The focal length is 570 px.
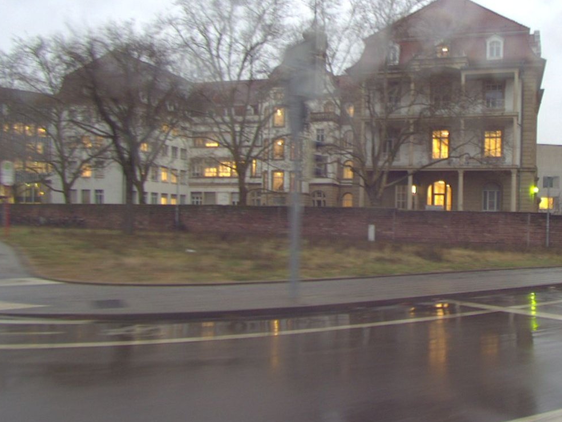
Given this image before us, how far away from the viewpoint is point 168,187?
82557 millimetres

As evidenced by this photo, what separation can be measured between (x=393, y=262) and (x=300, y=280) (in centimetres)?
484

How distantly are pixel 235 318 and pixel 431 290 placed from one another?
4.87m

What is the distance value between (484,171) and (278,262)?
126 ft

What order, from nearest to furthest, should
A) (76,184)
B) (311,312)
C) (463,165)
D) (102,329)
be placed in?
(102,329)
(311,312)
(463,165)
(76,184)

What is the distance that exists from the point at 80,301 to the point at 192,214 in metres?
37.4

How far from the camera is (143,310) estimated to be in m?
9.73

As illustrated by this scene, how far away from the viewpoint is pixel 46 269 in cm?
1412

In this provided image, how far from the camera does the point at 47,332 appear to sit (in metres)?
8.27

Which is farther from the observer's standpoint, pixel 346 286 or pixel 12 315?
pixel 346 286

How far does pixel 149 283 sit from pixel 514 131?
43775mm

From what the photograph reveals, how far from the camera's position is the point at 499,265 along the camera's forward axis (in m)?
18.2

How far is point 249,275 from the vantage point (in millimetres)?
13778

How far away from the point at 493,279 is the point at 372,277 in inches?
136

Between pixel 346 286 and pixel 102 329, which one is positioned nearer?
pixel 102 329

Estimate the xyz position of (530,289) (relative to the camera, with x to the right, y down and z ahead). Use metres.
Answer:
(6.53, 1.98, 14.11)

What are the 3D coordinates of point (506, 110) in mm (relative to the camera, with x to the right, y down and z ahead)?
(19017, -8138, 45868)

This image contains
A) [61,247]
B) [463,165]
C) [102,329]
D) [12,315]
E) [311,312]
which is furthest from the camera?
[463,165]

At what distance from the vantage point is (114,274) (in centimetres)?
1333

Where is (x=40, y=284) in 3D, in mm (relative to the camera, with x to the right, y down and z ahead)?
(-4887, 1454, 12314)

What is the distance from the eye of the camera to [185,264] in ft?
47.8

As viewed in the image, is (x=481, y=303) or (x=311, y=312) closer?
(x=311, y=312)

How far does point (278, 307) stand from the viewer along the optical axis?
10.3 meters
